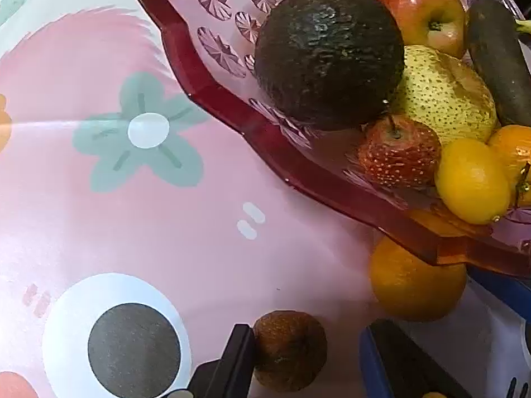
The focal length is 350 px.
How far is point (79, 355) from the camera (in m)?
0.117
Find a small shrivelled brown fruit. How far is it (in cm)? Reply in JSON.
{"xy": [290, 351], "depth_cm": 12.2}
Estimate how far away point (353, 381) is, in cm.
14.9
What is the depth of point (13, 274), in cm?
11.4
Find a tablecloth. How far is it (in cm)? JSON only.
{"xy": [81, 217], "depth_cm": 13.1}
